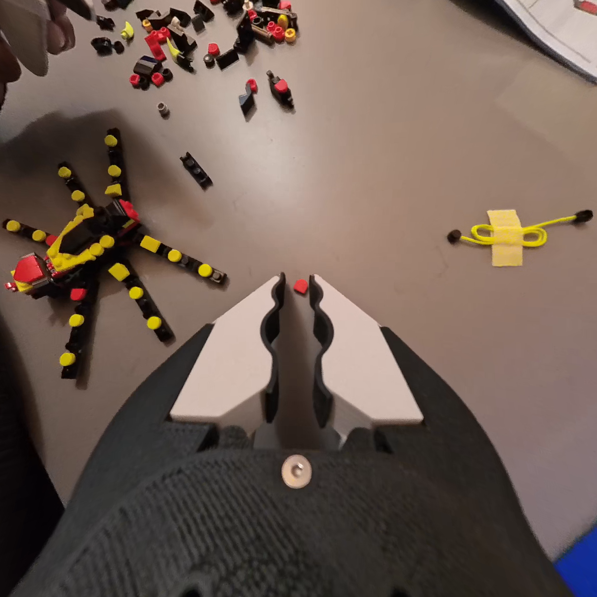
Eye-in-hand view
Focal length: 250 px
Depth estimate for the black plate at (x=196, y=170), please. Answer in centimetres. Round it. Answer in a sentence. In camera coordinates, the black plate at (x=196, y=170) has a depth of 17 centimetres.
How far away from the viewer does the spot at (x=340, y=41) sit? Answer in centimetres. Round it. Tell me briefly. The spot at (x=340, y=41) sits 18 centimetres from the camera.
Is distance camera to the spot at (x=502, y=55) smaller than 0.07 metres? No.
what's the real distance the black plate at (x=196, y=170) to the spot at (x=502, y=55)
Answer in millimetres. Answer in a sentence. The spot at (x=502, y=55) lies at a distance from the black plate at (x=196, y=170) of about 217 millimetres.
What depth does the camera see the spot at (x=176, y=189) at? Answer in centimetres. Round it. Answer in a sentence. From where the picture was taken, the spot at (x=176, y=189) is about 18 centimetres away.
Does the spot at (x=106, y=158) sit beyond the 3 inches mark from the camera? Yes.
